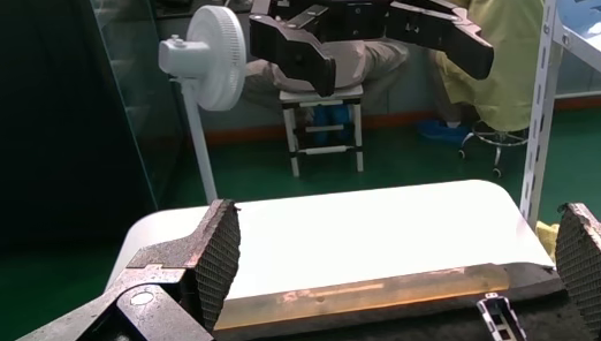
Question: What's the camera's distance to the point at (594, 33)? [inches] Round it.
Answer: 22 in, roughly.

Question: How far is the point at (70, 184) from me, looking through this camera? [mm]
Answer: Close to 1990 mm.

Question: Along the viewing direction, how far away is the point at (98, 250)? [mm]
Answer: Estimated at 2237 mm.

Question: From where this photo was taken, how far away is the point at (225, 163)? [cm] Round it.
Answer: The camera is 270 cm from the point at (225, 163).

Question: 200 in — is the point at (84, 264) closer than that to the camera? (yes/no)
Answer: Yes.

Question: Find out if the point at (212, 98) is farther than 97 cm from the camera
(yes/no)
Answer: Yes.

